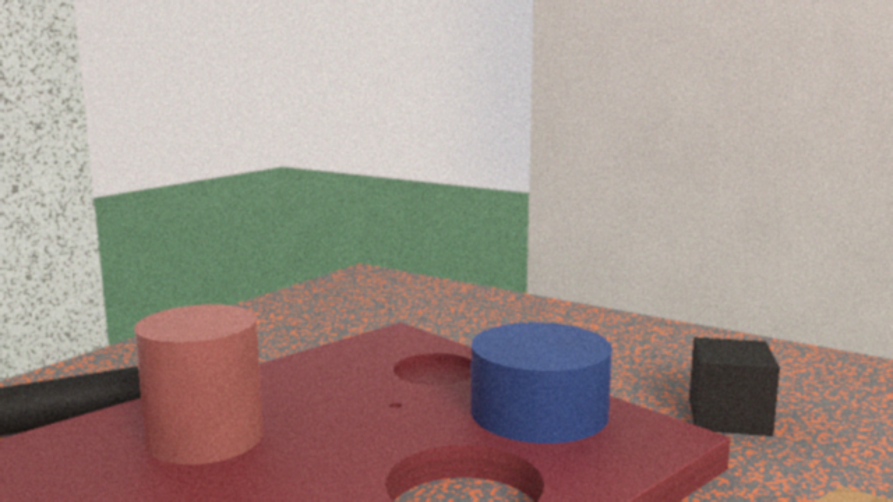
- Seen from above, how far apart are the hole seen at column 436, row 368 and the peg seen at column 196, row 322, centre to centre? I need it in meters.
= 0.105
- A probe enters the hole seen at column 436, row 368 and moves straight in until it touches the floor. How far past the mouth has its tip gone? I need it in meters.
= 0.005
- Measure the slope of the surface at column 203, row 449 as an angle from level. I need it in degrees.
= 90
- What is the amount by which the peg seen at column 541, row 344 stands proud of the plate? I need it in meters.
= 0.027
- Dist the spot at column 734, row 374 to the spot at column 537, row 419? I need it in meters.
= 0.086
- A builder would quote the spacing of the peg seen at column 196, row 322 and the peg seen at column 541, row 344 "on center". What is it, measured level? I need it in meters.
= 0.123
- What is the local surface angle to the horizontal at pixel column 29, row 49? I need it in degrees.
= 90
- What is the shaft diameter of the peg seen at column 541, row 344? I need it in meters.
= 0.052
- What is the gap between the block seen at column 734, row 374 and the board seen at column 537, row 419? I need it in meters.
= 0.019
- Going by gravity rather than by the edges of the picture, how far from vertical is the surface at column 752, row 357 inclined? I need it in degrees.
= 89
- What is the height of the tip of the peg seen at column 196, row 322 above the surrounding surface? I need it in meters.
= 0.043
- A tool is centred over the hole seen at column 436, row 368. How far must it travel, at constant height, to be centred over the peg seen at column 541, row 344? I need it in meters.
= 0.060
